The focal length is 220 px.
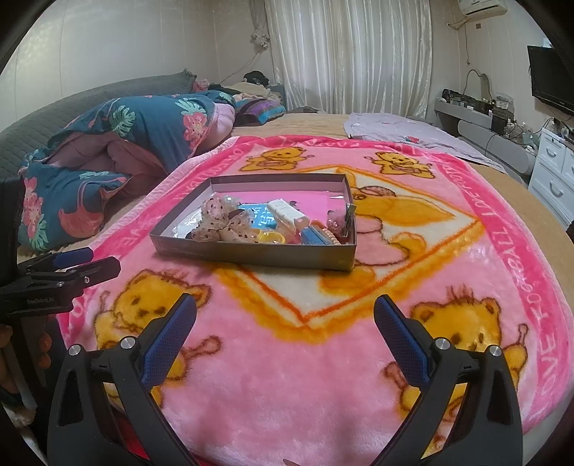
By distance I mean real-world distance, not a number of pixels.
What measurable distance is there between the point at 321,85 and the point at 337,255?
106.53 inches

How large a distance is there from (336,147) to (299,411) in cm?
72.8

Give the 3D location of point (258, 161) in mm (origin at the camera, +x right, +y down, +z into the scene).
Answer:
(-76, -219, 623)

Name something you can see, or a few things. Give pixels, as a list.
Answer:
- lilac cloth [413, 133]

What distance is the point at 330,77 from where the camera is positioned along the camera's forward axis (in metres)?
2.101

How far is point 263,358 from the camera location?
17.6 cm

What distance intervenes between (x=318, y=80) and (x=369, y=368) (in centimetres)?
285.2

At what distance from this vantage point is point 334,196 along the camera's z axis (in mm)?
413

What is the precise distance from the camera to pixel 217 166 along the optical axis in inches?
24.79

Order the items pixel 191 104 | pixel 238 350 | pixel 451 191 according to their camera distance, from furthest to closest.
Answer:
pixel 191 104 > pixel 451 191 > pixel 238 350

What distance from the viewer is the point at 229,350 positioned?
183mm

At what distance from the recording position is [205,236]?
25.5 centimetres

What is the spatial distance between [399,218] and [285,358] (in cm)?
29.1

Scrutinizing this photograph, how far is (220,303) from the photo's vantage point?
0.229 meters

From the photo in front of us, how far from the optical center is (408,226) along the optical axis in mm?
318

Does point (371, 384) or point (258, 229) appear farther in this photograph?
point (258, 229)

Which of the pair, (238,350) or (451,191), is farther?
(451,191)

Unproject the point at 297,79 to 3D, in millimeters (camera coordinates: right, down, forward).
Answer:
(164, -1931, 2215)
